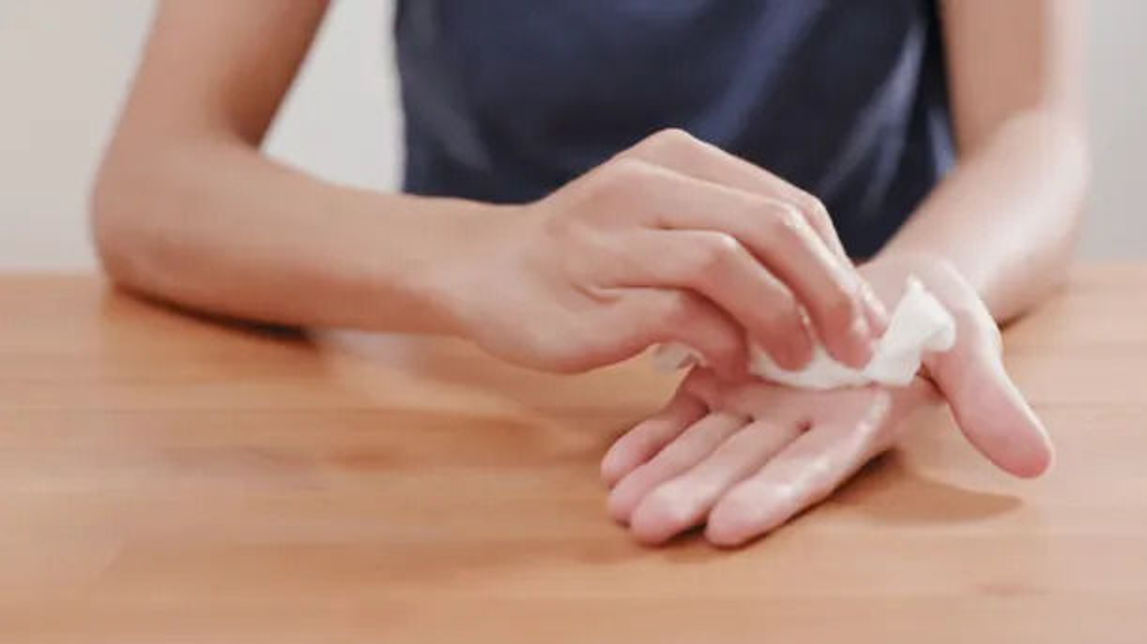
How much distance separates the camera from the white tissue? Answer in centimetres. Round it.
Roughly 80 cm
